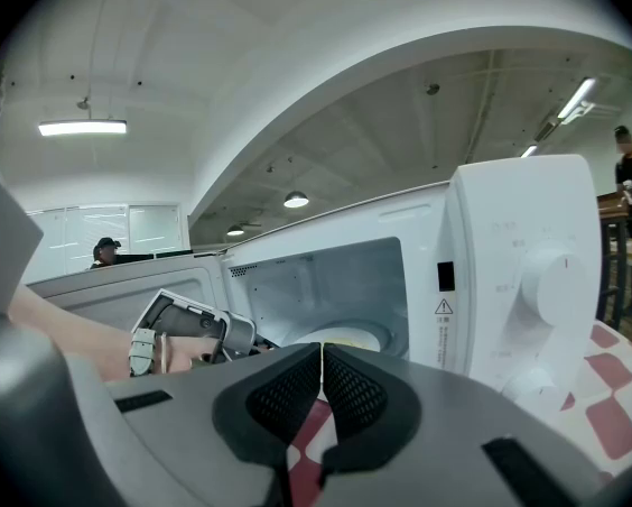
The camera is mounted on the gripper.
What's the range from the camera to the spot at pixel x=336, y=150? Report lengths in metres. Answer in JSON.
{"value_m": 3.80}
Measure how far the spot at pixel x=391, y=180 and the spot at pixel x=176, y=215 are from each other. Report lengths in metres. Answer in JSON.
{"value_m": 6.12}
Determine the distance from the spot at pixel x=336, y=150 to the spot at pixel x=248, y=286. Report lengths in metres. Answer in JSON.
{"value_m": 4.38}
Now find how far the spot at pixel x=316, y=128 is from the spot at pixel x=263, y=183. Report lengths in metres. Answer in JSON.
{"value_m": 2.25}
